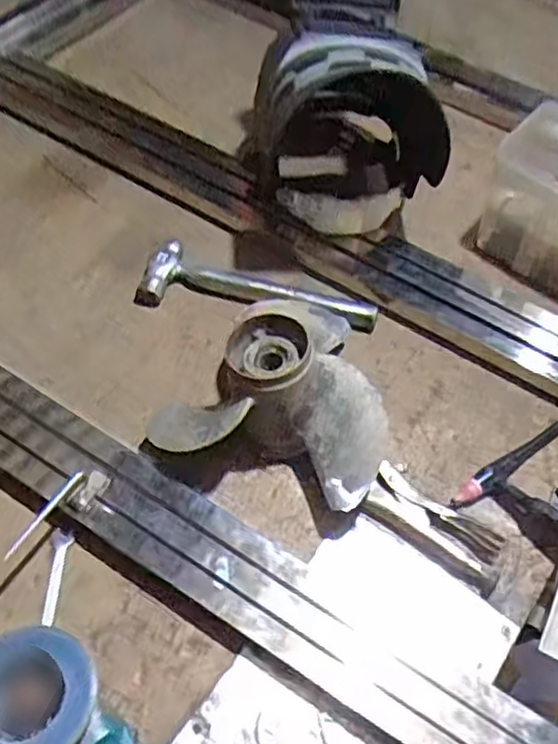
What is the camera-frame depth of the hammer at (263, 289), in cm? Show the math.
Edges: (138, 284), (378, 312)
True span parallel to the image plane ≈ 27.7 cm
Span in the image = √((378 - 138)² + (312 - 284)²) = 242 px
Focal length ≈ 700 px
Distance = focal length × true span / span in the image = 700 × 27.7 / 242 = 80.1 cm
